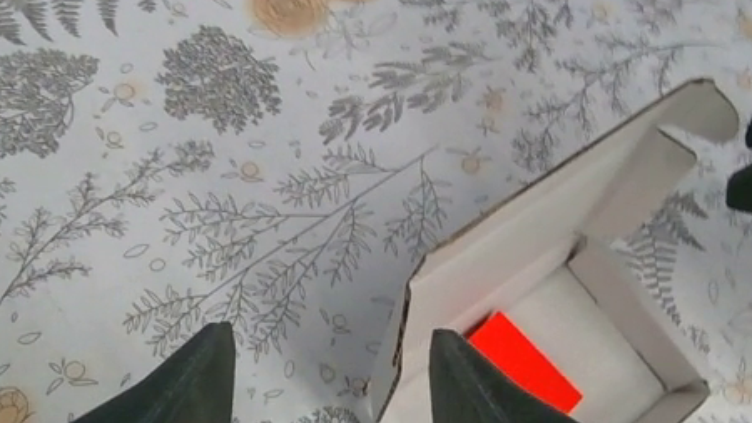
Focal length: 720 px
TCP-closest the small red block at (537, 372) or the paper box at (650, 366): small red block
